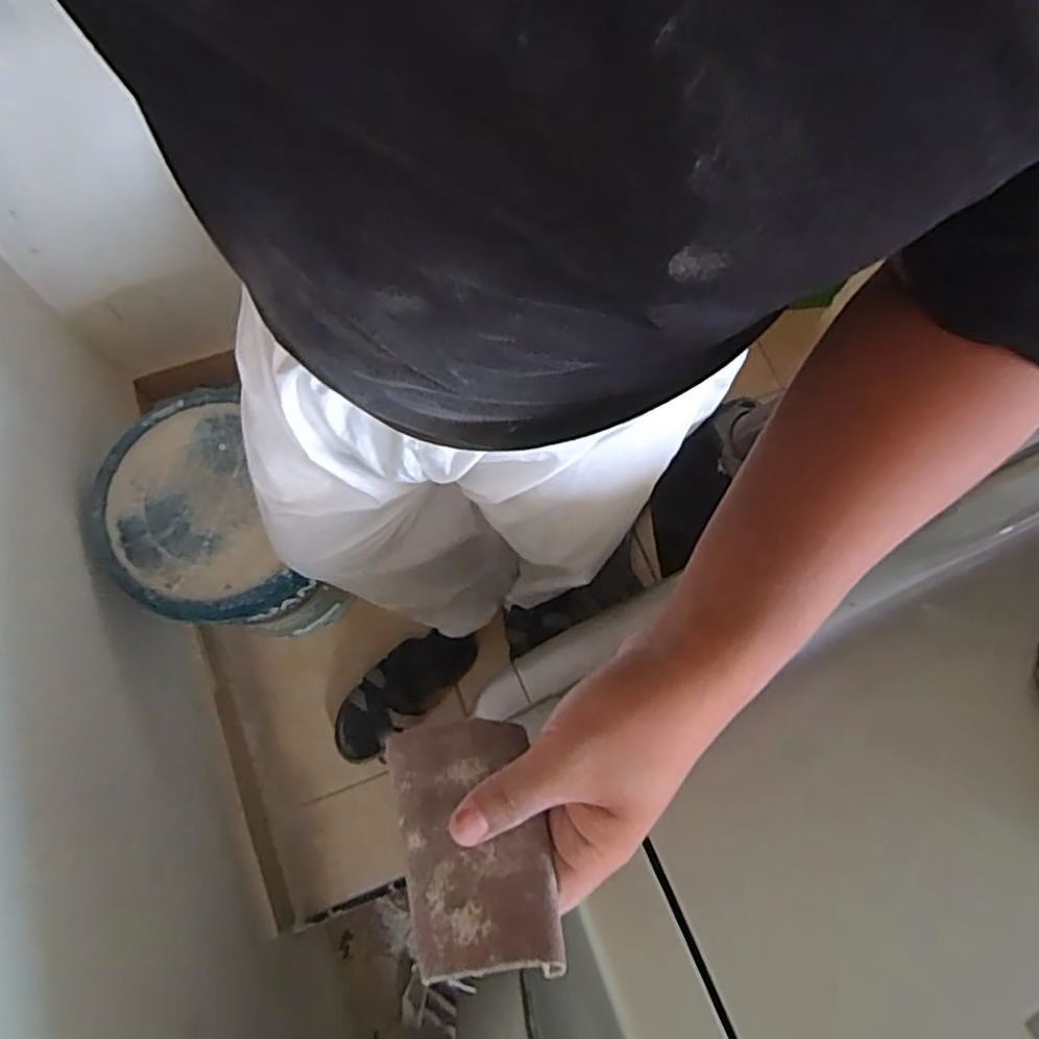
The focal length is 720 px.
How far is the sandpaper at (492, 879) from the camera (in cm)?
30.2
